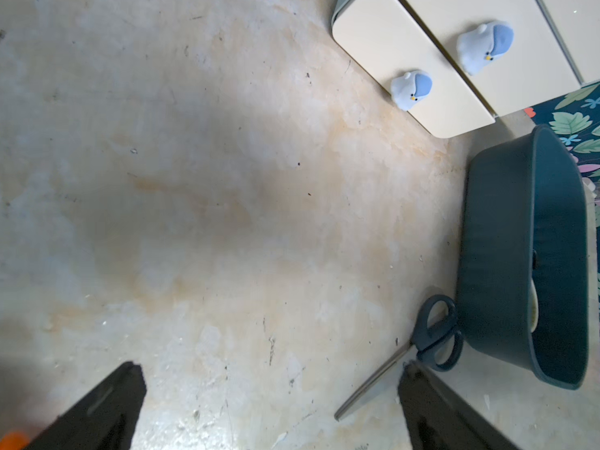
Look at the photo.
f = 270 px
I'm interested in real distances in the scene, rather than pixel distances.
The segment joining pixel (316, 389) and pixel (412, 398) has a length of 0.122 m.
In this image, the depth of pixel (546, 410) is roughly 0.419 m.
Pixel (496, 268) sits 0.281 m from the camera.
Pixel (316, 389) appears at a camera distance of 0.199 m.
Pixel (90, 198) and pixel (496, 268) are 0.335 m apart.
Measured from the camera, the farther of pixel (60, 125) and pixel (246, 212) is pixel (246, 212).
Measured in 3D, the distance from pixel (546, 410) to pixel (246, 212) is 0.517 m.
